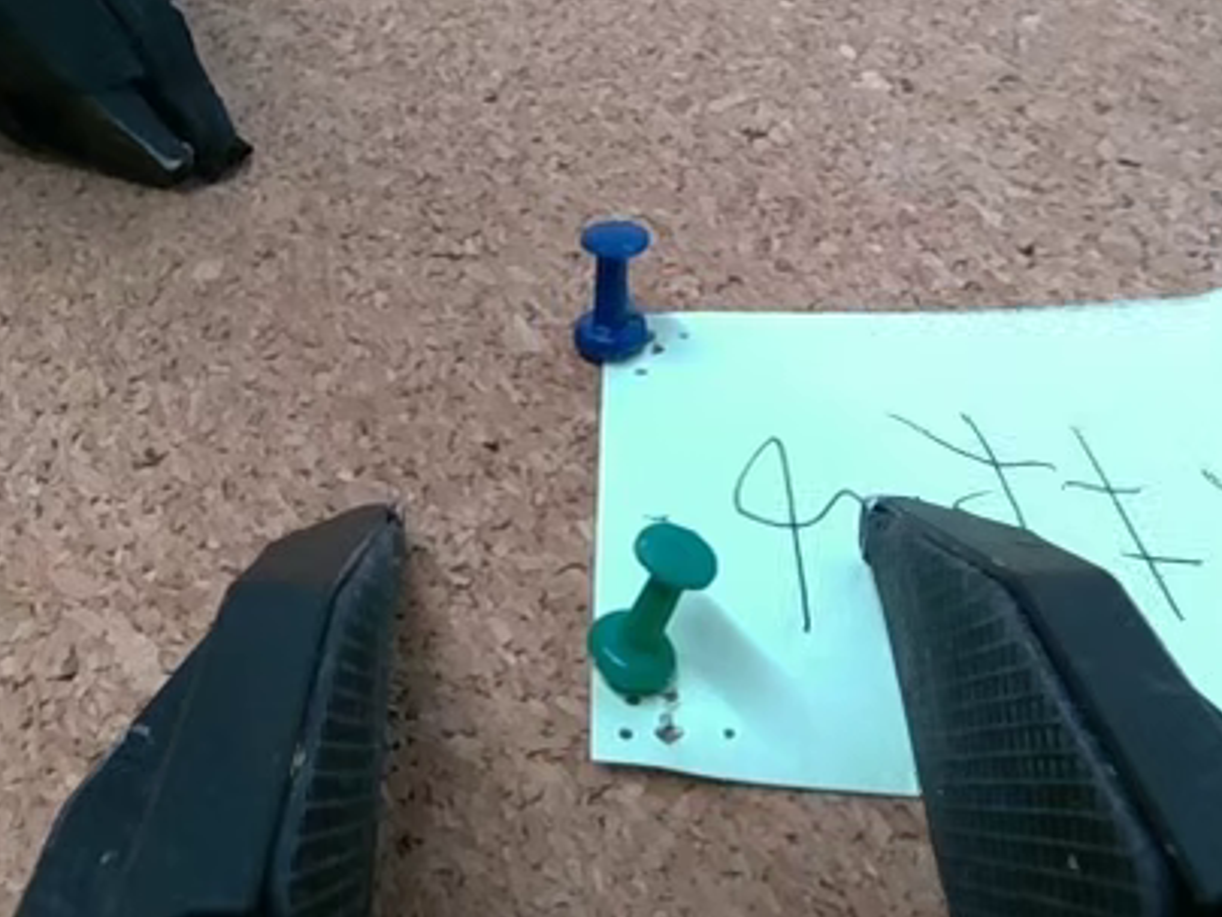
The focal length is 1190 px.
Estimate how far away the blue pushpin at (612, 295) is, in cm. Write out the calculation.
True span: about 1.4 cm
Endpoints: (612, 219), (612, 361)
Apparent span = 361 - 219 = 142 px
Distance = focal length * true span / apparent span = 1190 * 1.4 / 142 = 11.7 cm
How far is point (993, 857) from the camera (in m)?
0.081
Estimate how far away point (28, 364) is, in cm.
12.1
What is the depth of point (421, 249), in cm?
13.0
